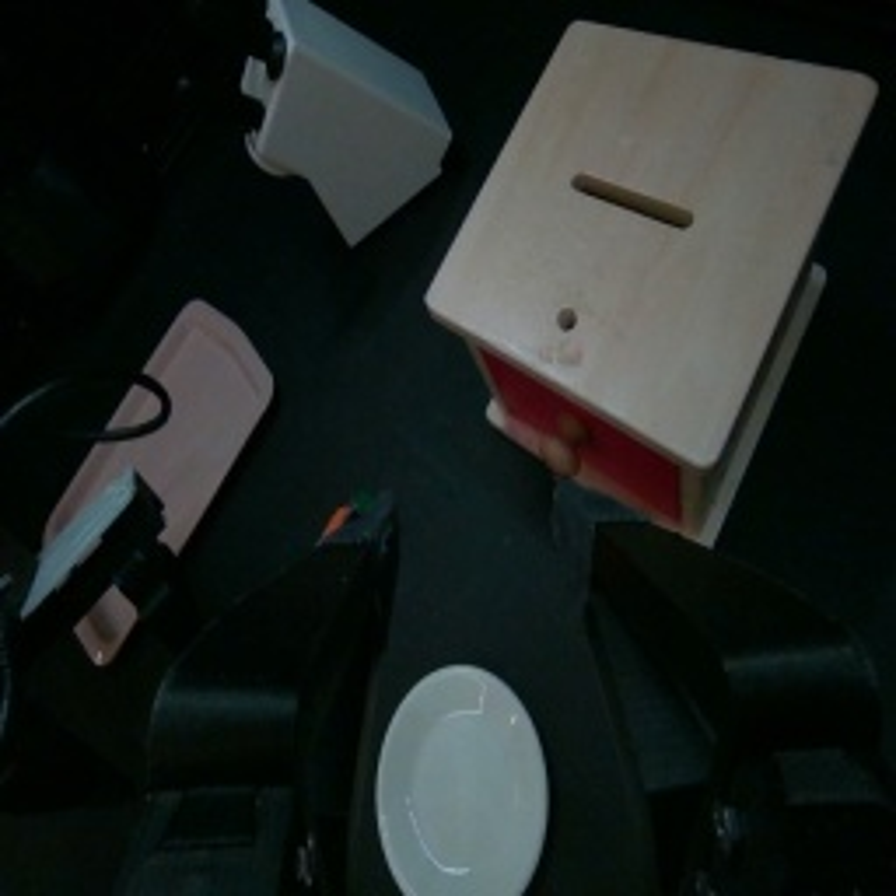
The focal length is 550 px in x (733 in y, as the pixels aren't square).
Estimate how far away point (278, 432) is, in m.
0.453
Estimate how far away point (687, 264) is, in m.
0.225
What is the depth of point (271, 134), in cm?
38.1
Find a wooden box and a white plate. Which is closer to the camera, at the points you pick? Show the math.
Wooden box: at (631, 285), depth ≈ 23.2 cm
White plate: at (463, 782), depth ≈ 30.6 cm
Comparison: 23.2 < 30.6
Closer: wooden box
